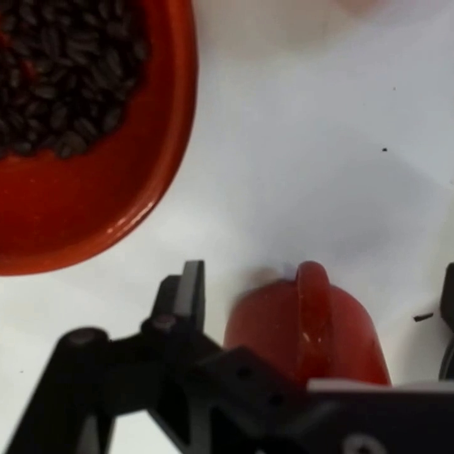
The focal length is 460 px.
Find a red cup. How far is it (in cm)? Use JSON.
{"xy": [299, 320], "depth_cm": 19.1}
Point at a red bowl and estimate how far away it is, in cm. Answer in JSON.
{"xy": [12, 216], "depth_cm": 18.5}
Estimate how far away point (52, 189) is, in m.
0.19
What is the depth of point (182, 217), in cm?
21.9
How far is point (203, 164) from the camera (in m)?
0.20
